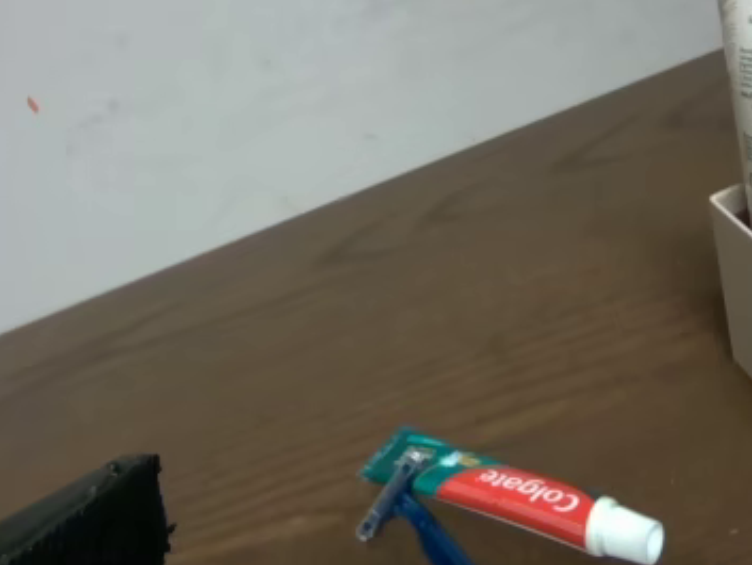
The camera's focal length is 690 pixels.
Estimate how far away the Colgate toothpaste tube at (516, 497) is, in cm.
27.1
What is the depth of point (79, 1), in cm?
51.4
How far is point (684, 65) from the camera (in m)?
0.646
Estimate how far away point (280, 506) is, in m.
0.336
